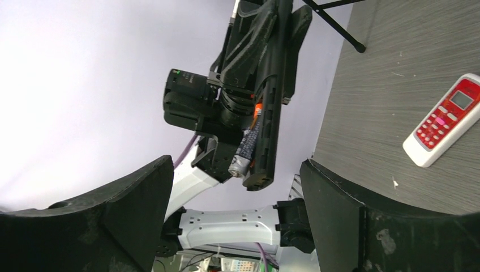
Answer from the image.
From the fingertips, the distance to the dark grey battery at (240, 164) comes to 17 mm.
